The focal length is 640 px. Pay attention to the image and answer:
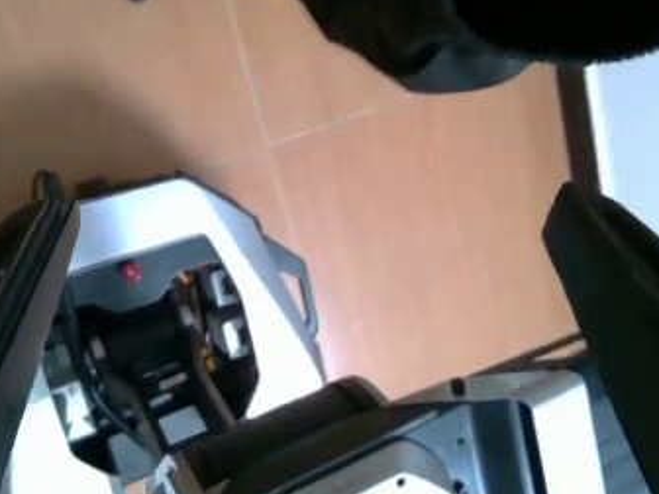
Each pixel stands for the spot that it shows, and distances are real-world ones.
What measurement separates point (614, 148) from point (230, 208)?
1165 millimetres

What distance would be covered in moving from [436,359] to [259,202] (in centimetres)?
64.6

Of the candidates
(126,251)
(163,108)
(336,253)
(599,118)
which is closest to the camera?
(126,251)

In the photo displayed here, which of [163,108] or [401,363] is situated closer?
[163,108]

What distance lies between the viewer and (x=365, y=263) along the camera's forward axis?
1526 mm

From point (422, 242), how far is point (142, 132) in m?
0.730

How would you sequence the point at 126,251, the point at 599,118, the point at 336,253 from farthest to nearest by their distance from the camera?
the point at 599,118 > the point at 336,253 > the point at 126,251

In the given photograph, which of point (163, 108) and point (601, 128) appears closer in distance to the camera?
point (163, 108)

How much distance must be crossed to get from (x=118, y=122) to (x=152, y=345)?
444 millimetres

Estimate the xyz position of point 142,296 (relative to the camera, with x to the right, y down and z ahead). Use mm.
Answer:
(-305, 80, 1018)

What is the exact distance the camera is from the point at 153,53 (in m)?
1.208

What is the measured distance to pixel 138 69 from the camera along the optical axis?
119.7cm

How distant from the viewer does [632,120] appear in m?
1.685

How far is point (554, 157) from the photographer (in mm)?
1781

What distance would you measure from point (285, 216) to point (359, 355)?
39.8 cm

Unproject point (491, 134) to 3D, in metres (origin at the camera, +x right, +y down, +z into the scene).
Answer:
(0.399, -0.285, 1.662)

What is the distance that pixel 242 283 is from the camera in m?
1.094

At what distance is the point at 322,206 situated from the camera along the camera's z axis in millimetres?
1447

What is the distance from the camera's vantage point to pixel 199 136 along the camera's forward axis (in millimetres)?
1279

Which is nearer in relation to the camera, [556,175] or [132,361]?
[132,361]

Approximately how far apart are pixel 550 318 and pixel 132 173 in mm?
1230

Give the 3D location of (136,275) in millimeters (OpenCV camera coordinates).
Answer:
(-309, 44, 998)

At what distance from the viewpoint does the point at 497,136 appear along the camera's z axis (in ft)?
5.482
